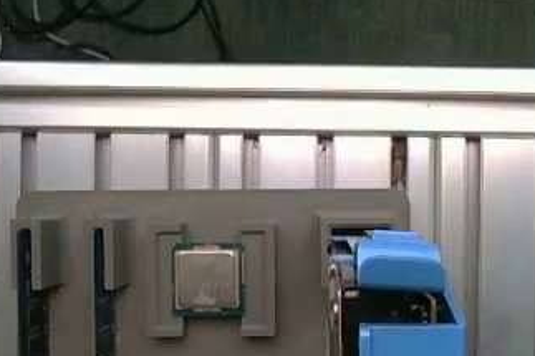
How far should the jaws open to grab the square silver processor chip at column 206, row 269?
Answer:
I'd put it at 3.4 centimetres.
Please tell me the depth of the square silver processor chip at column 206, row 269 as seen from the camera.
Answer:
33.1 centimetres.
